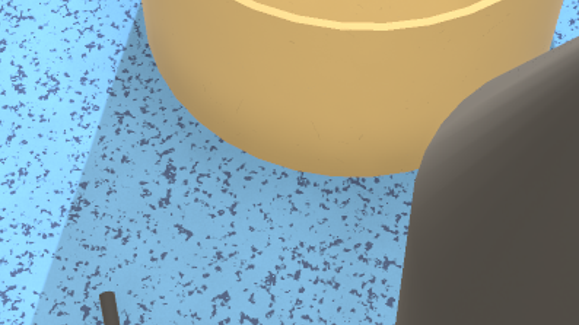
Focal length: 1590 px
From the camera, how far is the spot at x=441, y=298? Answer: 309 mm.
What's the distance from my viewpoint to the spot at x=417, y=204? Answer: 320 mm.
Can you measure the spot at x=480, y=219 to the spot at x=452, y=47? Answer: 243 mm.
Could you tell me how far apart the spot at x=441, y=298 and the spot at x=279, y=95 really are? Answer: 259 mm.
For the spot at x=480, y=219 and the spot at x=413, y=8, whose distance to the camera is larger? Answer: The spot at x=413, y=8.
